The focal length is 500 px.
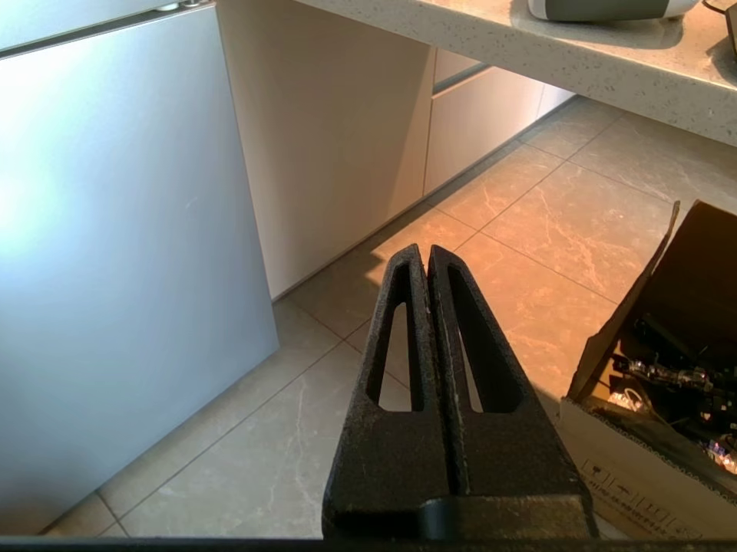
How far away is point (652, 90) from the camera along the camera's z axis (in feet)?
1.386

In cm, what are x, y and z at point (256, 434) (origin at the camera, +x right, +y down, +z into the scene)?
(-23.8, 33.6, 105.4)

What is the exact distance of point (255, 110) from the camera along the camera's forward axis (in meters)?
0.882

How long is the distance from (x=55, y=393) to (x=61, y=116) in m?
0.434

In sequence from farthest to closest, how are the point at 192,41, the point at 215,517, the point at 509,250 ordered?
1. the point at 509,250
2. the point at 215,517
3. the point at 192,41

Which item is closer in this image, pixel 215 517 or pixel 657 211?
pixel 215 517

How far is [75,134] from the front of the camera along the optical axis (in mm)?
620

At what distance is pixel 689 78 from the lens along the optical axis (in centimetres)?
39.8

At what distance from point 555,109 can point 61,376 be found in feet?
6.416

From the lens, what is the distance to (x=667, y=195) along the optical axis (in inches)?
64.21

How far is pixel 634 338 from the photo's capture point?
109.2 cm

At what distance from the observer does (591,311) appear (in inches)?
50.57

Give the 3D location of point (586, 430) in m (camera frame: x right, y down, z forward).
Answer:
(0.356, 0.253, 0.795)

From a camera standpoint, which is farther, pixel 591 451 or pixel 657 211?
pixel 657 211

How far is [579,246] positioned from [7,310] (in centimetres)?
136.8

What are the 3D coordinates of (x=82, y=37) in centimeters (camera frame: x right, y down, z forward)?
(-33.2, -27.7, 58.1)

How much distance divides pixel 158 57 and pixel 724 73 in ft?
2.068

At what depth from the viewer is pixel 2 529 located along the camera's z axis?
828mm

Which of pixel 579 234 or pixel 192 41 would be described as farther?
pixel 579 234

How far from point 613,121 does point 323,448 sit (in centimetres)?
175.4

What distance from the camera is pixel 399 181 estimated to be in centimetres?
134.5

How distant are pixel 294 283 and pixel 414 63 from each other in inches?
23.35

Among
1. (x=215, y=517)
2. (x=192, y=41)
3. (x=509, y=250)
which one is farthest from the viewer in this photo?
(x=509, y=250)
